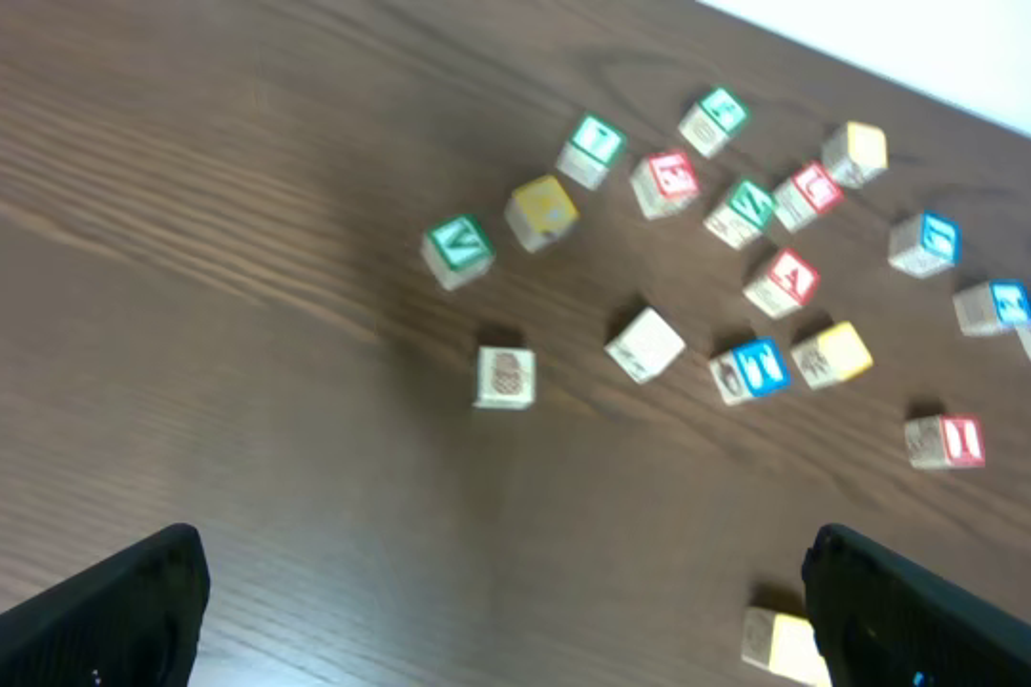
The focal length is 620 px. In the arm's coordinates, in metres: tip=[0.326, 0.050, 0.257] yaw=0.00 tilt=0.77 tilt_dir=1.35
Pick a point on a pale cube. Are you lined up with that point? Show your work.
Pale cube: pixel (646, 346)
Spot straight below the gripper: (399, 540)
Gap right in the picture: about 0.138 m
Gap up in the picture: about 0.113 m
Picture right, in the arm's axes = (cos(yaw), sin(yaw)) = (cos(0.00), sin(0.00)) = (1.000, 0.000)
Picture up, in the arm's axes = (-sin(yaw), cos(yaw)) = (0.000, 1.000)
Move = gap right * picture right + gap up * picture up = 0.138 * (1.000, 0.000) + 0.113 * (0.000, 1.000) = (0.138, 0.113) m
New position = tip + move = (0.326, 0.050) + (0.138, 0.113) = (0.464, 0.163) m
Length of the move = sqrt(0.138^2 + 0.113^2) = 0.178 m
Lined up (within 0.02 m)? 0.178 >= 0.02, so no
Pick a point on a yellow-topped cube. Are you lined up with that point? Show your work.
Yellow-topped cube: pixel (541, 212)
Spot straight below the gripper: (399, 540)
Gap right in the picture: about 0.073 m
Gap up in the picture: about 0.194 m
Picture right, in the arm's axes = (cos(yaw), sin(yaw)) = (cos(0.00), sin(0.00)) = (1.000, 0.000)
Picture up, in the arm's axes = (-sin(yaw), cos(yaw)) = (0.000, 1.000)
Move = gap right * picture right + gap up * picture up = 0.073 * (1.000, 0.000) + 0.194 * (0.000, 1.000) = (0.073, 0.194) m
New position = tip + move = (0.326, 0.050) + (0.073, 0.194) = (0.399, 0.244) m
Length of the move = sqrt(0.073^2 + 0.194^2) = 0.207 m
Lined up (within 0.02 m)? 0.207 >= 0.02, so no
